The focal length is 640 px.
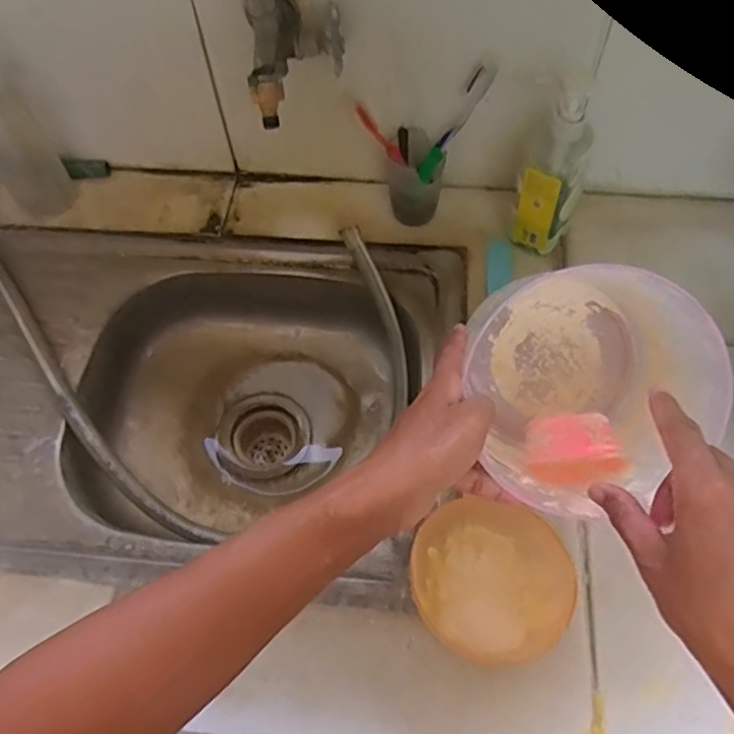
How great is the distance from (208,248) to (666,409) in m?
0.552

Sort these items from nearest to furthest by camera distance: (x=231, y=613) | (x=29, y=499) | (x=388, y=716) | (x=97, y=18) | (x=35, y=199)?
1. (x=231, y=613)
2. (x=388, y=716)
3. (x=29, y=499)
4. (x=97, y=18)
5. (x=35, y=199)

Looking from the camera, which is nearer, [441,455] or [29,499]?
[441,455]

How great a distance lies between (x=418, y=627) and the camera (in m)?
0.526

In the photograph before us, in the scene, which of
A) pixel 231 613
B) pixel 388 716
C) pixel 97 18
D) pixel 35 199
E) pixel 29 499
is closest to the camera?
pixel 231 613

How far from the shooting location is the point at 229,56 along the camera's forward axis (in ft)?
2.181

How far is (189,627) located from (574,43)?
24.24 inches

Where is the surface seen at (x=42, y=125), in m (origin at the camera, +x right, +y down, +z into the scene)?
(-0.366, -0.272, 0.721)

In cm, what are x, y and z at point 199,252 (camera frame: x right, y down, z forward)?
(-19.6, -13.3, 74.8)

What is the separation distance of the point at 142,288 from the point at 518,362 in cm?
43.5

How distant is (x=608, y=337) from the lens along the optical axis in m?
0.526

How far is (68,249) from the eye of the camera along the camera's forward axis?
29.48 inches

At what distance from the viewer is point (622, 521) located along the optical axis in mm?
348

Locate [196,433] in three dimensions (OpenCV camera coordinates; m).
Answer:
(-0.200, 0.078, 0.748)

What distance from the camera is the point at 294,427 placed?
2.479ft

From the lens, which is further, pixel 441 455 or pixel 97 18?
pixel 97 18

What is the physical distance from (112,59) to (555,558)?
0.701 m

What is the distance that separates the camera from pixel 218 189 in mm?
781

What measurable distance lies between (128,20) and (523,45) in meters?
0.434

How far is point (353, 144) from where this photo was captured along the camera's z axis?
73.6 cm

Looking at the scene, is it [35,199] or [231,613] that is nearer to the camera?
[231,613]

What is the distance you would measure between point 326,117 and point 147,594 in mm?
549

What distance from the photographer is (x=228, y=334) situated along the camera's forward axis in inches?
30.88
